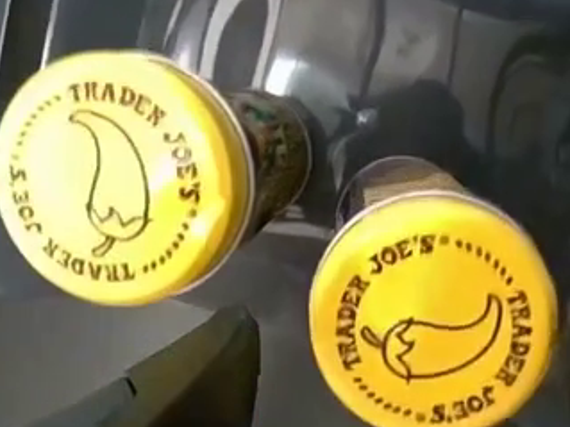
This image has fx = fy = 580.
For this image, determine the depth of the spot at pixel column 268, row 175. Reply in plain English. The spot at pixel column 268, row 175 sits 146mm from the camera.
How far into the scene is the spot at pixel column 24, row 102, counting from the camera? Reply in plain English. The distance between the camera and the spot at pixel column 24, row 102 comes out to 115mm.
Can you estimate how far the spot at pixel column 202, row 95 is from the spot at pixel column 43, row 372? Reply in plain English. The spot at pixel column 43, row 372 and the spot at pixel column 202, row 95 are 184mm apart.
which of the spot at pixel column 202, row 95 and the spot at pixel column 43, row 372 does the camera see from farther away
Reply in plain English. Of the pair the spot at pixel column 202, row 95 and the spot at pixel column 43, row 372, the one farther out is the spot at pixel column 43, row 372.
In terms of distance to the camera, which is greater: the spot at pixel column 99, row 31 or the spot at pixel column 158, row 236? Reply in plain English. Of the spot at pixel column 99, row 31 and the spot at pixel column 158, row 236, the one sitting further away is the spot at pixel column 99, row 31.
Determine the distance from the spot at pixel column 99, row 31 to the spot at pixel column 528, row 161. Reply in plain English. The actual distance between the spot at pixel column 99, row 31 and the spot at pixel column 528, row 161 is close to 170mm.
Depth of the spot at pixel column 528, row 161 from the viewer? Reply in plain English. The spot at pixel column 528, row 161 is at a depth of 212mm.
